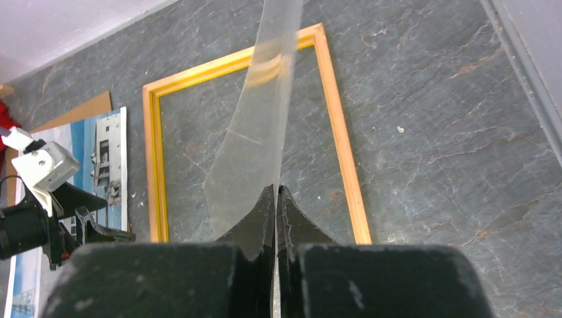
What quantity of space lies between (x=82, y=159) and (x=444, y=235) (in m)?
0.628

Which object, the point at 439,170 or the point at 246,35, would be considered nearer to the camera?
the point at 439,170

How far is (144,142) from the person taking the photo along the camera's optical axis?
0.518 meters

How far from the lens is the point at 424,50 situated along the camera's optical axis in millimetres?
393

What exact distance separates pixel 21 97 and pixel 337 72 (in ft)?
2.346

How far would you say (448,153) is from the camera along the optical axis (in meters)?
0.363

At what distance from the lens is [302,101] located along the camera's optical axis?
1.431ft

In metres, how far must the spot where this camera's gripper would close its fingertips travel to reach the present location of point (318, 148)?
0.275

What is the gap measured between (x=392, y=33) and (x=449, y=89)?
4.48 inches

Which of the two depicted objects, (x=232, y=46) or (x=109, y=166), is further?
(x=109, y=166)

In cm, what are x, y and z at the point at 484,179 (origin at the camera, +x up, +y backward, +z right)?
(-2.3, -34.5, 24.9)

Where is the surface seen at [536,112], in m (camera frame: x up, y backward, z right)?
(0.057, -0.341, 0.308)

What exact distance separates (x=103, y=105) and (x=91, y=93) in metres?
0.050

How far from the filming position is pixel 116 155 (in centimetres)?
53.0

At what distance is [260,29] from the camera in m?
0.479

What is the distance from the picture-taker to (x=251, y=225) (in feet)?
0.300

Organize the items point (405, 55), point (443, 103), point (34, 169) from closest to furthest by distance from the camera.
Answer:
point (34, 169) < point (443, 103) < point (405, 55)

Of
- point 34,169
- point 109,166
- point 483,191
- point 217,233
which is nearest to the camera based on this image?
point 34,169

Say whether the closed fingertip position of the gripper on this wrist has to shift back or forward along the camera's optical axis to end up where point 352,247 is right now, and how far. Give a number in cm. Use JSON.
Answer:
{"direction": "back", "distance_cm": 11.6}

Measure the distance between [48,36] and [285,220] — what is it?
753 mm

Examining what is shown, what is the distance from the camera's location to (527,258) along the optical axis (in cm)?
32.0

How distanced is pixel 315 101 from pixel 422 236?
0.234 meters

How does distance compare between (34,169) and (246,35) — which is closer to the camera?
(34,169)

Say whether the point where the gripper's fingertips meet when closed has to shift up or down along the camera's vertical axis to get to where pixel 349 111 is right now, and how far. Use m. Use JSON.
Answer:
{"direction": "up", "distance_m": 0.086}

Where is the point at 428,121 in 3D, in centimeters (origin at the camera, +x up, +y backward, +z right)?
(5.1, -37.6, 19.6)

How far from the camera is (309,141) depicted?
42.2 cm

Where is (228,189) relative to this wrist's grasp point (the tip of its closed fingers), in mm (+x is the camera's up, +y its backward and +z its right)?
(-29, -300, -79)
